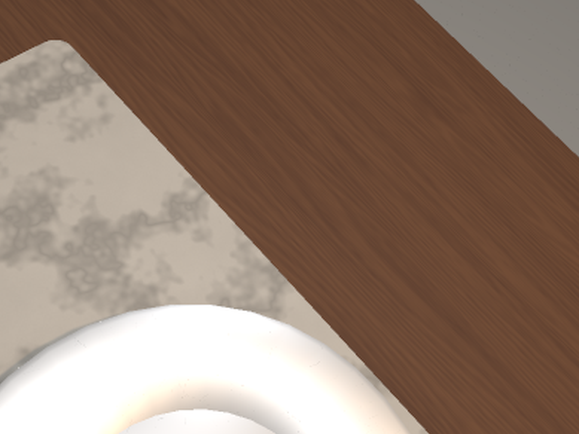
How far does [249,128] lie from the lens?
434mm

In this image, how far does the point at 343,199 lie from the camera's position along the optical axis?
42.9cm

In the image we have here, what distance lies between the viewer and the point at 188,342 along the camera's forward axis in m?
0.34

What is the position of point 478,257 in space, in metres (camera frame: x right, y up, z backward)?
(0.121, -0.027, -0.437)

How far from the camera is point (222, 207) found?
0.40 meters

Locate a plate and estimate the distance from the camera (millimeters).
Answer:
[240, 427], 340 millimeters

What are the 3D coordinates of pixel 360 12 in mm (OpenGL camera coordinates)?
(52, 151, -509)

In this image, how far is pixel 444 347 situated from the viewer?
401 millimetres

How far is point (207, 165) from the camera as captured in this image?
413mm

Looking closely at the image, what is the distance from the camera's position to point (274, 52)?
18.45 inches

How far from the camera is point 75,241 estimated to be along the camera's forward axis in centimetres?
36.6
